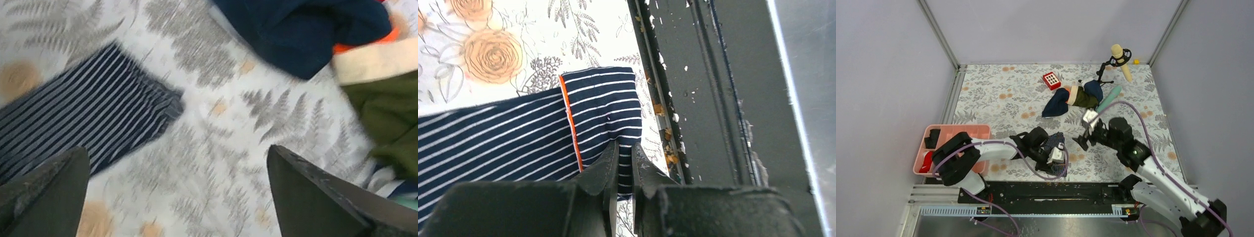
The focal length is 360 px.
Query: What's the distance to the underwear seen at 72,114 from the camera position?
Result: From where the picture was taken, the underwear seen at 72,114 is about 32cm away.
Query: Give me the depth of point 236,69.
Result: From where the picture was taken, point 236,69 is about 38cm away.
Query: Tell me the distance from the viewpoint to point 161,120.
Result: Point 161,120 sits 34cm from the camera.
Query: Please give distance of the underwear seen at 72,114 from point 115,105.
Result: Between the underwear seen at 72,114 and point 115,105, the distance is 4cm.
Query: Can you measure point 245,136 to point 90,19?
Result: distance from point 245,136 to point 90,19 is roughly 19cm
